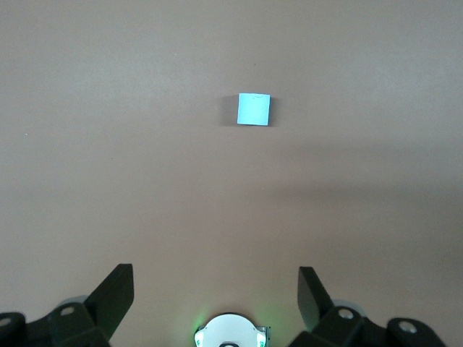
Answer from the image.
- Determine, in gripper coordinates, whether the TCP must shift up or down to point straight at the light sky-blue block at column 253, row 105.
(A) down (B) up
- B
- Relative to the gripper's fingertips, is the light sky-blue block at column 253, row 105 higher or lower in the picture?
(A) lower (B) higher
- B
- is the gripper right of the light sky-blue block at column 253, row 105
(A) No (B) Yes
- A
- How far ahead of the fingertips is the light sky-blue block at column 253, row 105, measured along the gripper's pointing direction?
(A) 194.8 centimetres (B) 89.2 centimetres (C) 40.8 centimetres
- C
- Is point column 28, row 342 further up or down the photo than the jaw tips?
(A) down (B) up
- A
